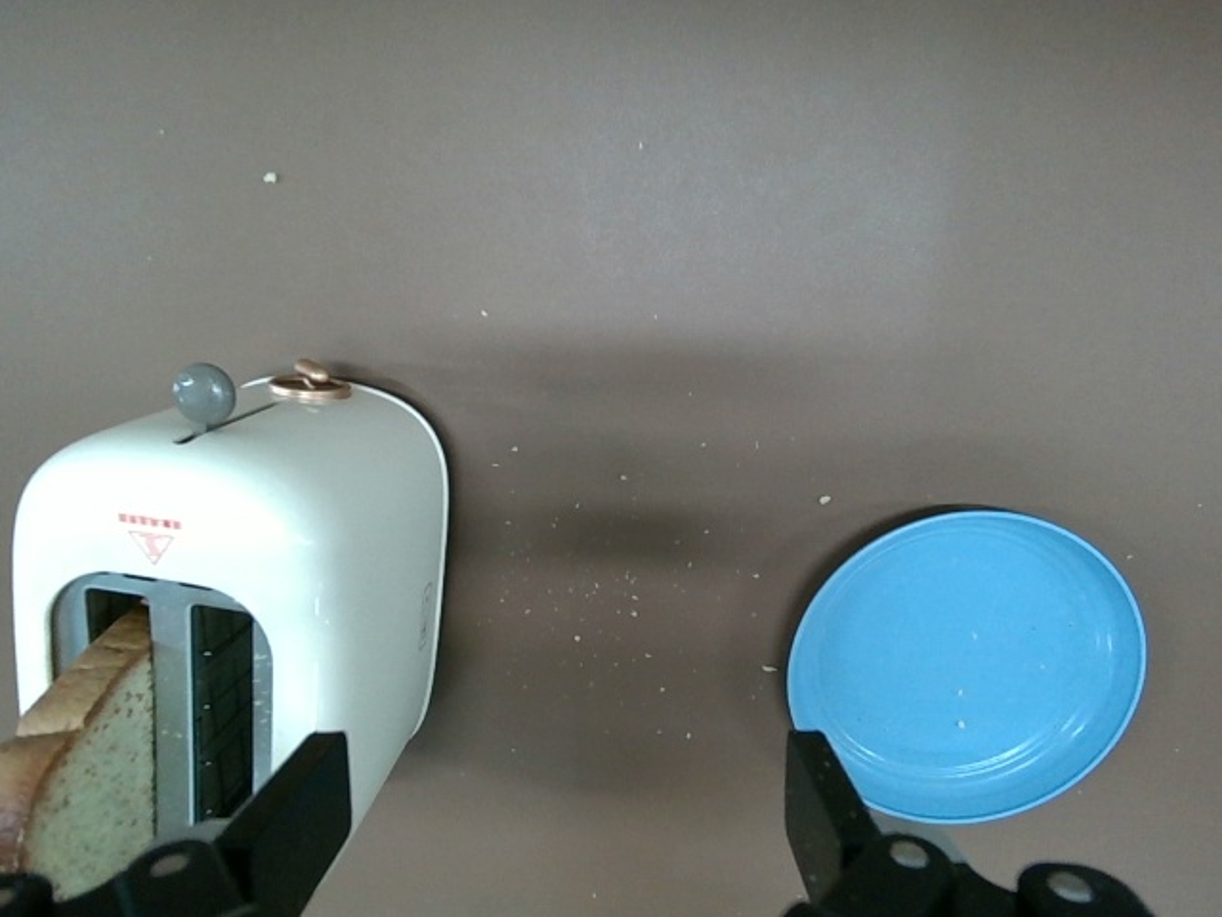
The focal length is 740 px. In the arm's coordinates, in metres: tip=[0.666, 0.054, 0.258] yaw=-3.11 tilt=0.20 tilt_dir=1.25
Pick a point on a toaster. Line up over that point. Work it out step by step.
Toaster: pixel (273, 511)
Going straight down, the gripper lands at: (631, 446)
Error right in the picture ≈ -0.123 m
Error up in the picture ≈ 0.018 m (as if seen from straight overhead; perspective puts the point's pixel below the landing spot)
Picture right, in the arm's axes = (cos(yaw), sin(yaw)) = (cos(-3.11), sin(-3.11)) = (-1.000, -0.032)
Picture up, in the arm's axes = (-sin(yaw), cos(yaw)) = (0.032, -1.000)
Move = error right × picture right + error up × picture up = -0.123 × (-1.000, -0.032) + 0.018 × (0.032, -1.000) = (0.124, -0.014) m
New position = tip + move = (0.666, 0.054) + (0.124, -0.014) = (0.790, 0.040) m
Distance to move = √(0.124² + (-0.014)²) = 0.125 m
Lined up before moving (within 0.02 m)? 0.125 ≥ 0.02, so no
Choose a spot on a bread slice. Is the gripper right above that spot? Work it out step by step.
Bread slice: pixel (79, 803)
Going straight down, the gripper lands at: (631, 446)
Error right in the picture ≈ -0.185 m
Error up in the picture ≈ -0.076 m
Picture right, in the arm's axes = (cos(yaw), sin(yaw)) = (cos(-3.11), sin(-3.11)) = (-1.000, -0.032)
Picture up, in the arm's axes = (-sin(yaw), cos(yaw)) = (0.032, -1.000)
Move = error right × picture right + error up × picture up = -0.185 × (-1.000, -0.032) + (-0.076) × (0.032, -1.000) = (0.183, 0.082) m
New position = tip + move = (0.666, 0.054) + (0.183, 0.082) = (0.849, 0.136) m
Distance to move = √(0.183² + 0.082²) = 0.201 m
Lined up (within 0.02 m)? 0.201 ≥ 0.02, so no
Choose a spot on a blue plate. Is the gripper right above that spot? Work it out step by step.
Blue plate: pixel (969, 658)
Going straight down, the gripper lands at: (631, 446)
Error right in the picture ≈ 0.198 m
Error up in the picture ≈ -0.126 m
Picture right, in the arm's axes = (cos(yaw), sin(yaw)) = (cos(-3.11), sin(-3.11)) = (-1.000, -0.032)
Picture up, in the arm's axes = (-sin(yaw), cos(yaw)) = (0.032, -1.000)
Move = error right × picture right + error up × picture up = 0.198 × (-1.000, -0.032) + (-0.126) × (0.032, -1.000) = (-0.202, 0.120) m
New position = tip + move = (0.666, 0.054) + (-0.202, 0.120) = (0.464, 0.174) m
Distance to move = √((-0.202)² + 0.120²) = 0.235 m
Lined up (within 0.02 m)? 0.235 ≥ 0.02, so no
